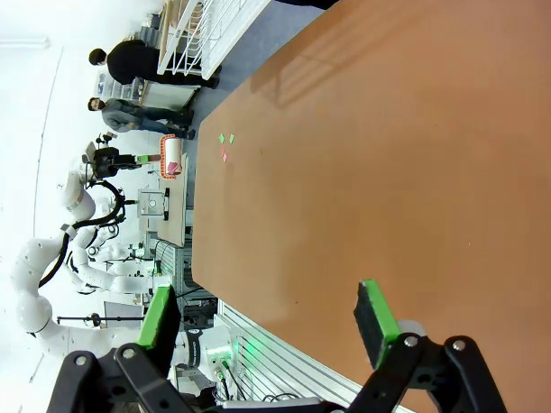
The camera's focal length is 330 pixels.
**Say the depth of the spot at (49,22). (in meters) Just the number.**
2.604

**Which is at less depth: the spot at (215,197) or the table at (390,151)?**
table at (390,151)

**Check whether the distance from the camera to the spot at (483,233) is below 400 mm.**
Yes.

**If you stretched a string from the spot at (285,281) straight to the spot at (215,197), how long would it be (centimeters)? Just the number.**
56.2

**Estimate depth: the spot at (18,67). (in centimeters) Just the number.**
258.2

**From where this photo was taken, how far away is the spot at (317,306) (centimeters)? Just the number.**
51.5

